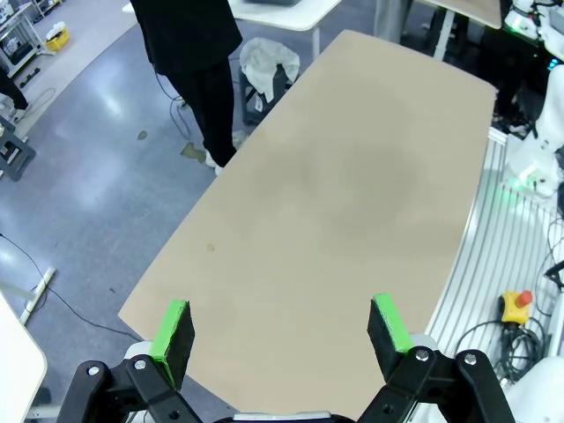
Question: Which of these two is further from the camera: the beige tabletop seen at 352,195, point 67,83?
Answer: Point 67,83

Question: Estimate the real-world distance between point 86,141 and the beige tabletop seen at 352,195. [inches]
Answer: Roughly 91.9 in

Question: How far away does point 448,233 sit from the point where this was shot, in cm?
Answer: Roughly 67.2 cm

